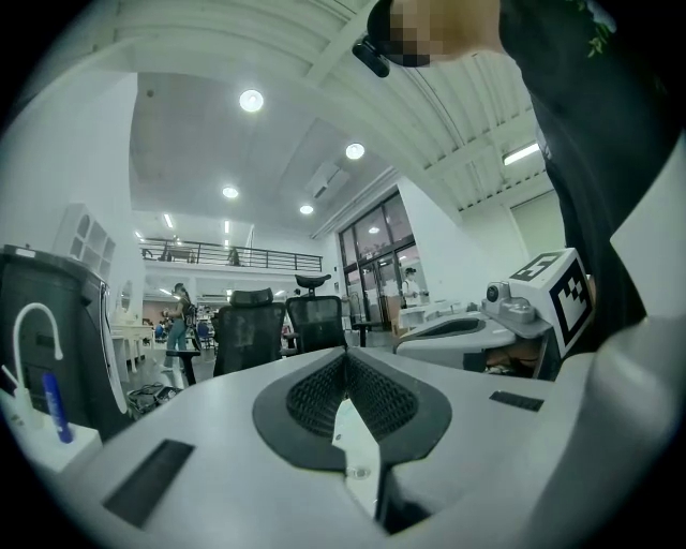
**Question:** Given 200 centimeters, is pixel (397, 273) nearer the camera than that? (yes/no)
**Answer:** No

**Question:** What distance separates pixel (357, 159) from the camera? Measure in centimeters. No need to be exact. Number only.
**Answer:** 412

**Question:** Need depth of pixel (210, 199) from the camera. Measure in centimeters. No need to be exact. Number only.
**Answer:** 467

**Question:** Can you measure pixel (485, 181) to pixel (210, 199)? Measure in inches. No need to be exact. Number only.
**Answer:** 308

